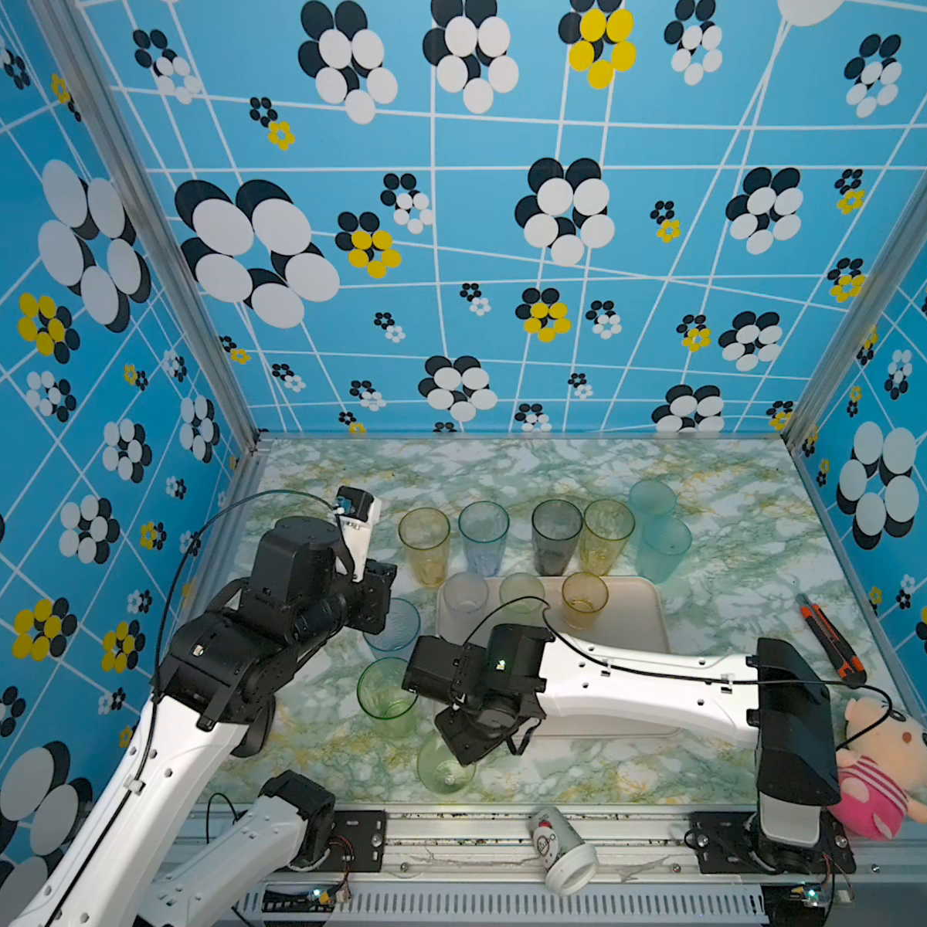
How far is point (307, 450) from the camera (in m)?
1.211
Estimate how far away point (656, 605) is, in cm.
96.8
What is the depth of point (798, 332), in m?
1.072
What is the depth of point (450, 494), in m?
1.132
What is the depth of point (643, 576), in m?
0.990
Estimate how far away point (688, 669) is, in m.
0.472
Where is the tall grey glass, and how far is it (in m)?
(556, 526), 0.978 m
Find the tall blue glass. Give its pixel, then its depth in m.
(483, 524), 0.984 m
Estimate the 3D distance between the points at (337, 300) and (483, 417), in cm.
38.3
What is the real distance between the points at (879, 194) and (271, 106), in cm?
91.4
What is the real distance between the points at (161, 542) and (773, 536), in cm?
109.1
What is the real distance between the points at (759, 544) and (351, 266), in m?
0.887
